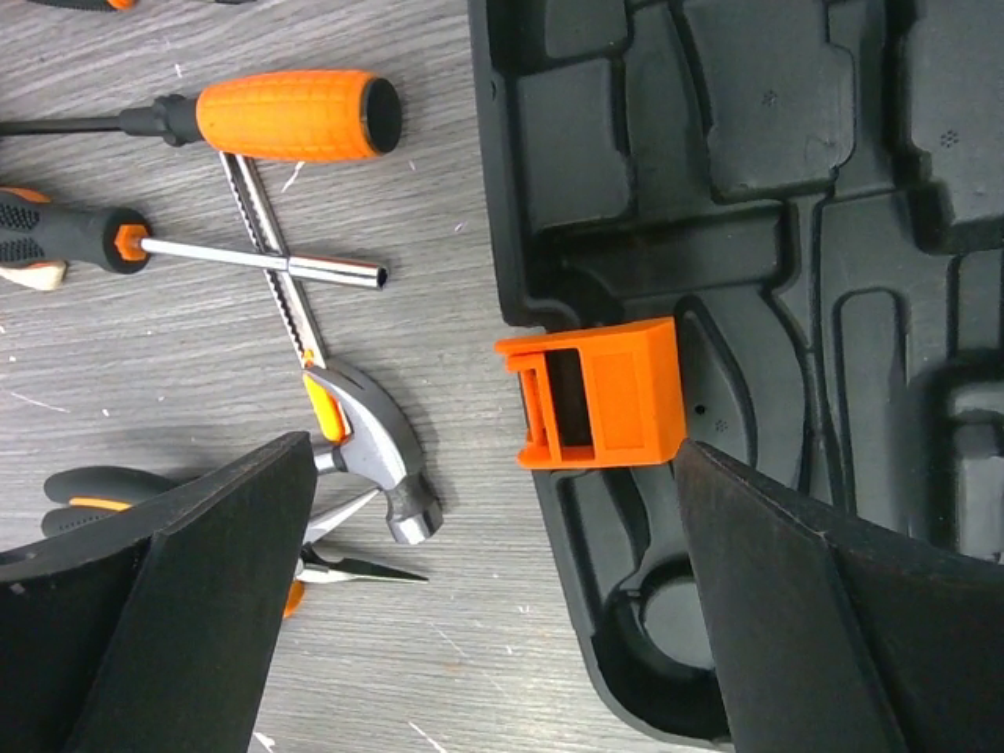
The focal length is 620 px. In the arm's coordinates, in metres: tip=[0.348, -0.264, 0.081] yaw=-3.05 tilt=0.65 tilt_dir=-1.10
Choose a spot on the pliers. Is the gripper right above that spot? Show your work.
Pliers: at (96, 493)
Where the gripper would land: (513, 422)
Offset right in the image ≈ -0.176 m
Offset up in the image ≈ -0.055 m
Image right, in the arm's axes = (cos(yaw), sin(yaw)) = (cos(-3.05), sin(-3.05)) = (-0.996, -0.091)
Image up, in the arm's axes = (-sin(yaw), cos(yaw)) = (0.091, -0.996)
Move = offset right * image right + offset up * image up = -0.176 * (-0.996, -0.091) + (-0.055) * (0.091, -0.996) = (0.170, 0.071) m
New position = tip + move = (0.348, -0.264) + (0.170, 0.071) = (0.518, -0.193) m
Distance to move = sqrt(0.170^2 + 0.071^2) = 0.184 m
Lined up (within 0.02 m)? 0.184 >= 0.02, so no
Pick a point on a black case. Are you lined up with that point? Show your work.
Black case: at (772, 173)
Where the gripper would land: (513, 422)
Offset right in the image ≈ 0.059 m
Offset up in the image ≈ 0.065 m
Image right, in the arm's axes = (cos(yaw), sin(yaw)) = (cos(-3.05), sin(-3.05)) = (-0.996, -0.091)
Image up, in the arm's axes = (-sin(yaw), cos(yaw)) = (0.091, -0.996)
Move = offset right * image right + offset up * image up = 0.059 * (-0.996, -0.091) + 0.065 * (0.091, -0.996) = (-0.053, -0.070) m
New position = tip + move = (0.348, -0.264) + (-0.053, -0.070) = (0.295, -0.334) m
Distance to move = sqrt((-0.053)^2 + (-0.070)^2) = 0.088 m
Lined up (within 0.02 m)? 0.088 >= 0.02, so no
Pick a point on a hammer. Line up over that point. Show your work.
Hammer: at (381, 451)
Where the gripper would land: (513, 422)
Offset right in the image ≈ -0.056 m
Offset up in the image ≈ -0.028 m
Image right, in the arm's axes = (cos(yaw), sin(yaw)) = (cos(-3.05), sin(-3.05)) = (-0.996, -0.091)
Image up, in the arm's axes = (-sin(yaw), cos(yaw)) = (0.091, -0.996)
Move = offset right * image right + offset up * image up = -0.056 * (-0.996, -0.091) + (-0.028) * (0.091, -0.996) = (0.053, 0.033) m
New position = tip + move = (0.348, -0.264) + (0.053, 0.033) = (0.401, -0.231) m
Distance to move = sqrt(0.053^2 + 0.033^2) = 0.062 m
Lined up already (within 0.02 m)? 0.062 >= 0.02, so no
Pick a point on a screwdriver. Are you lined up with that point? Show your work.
Screwdriver: at (301, 116)
Where the gripper would land: (513, 422)
Offset right in the image ≈ -0.069 m
Offset up in the image ≈ 0.082 m
Image right, in the arm's axes = (cos(yaw), sin(yaw)) = (cos(-3.05), sin(-3.05)) = (-0.996, -0.091)
Image up, in the arm's axes = (-sin(yaw), cos(yaw)) = (0.091, -0.996)
Move = offset right * image right + offset up * image up = -0.069 * (-0.996, -0.091) + 0.082 * (0.091, -0.996) = (0.076, -0.075) m
New position = tip + move = (0.348, -0.264) + (0.076, -0.075) = (0.424, -0.339) m
Distance to move = sqrt(0.076^2 + (-0.075)^2) = 0.107 m
Lined up (within 0.02 m)? 0.107 >= 0.02, so no
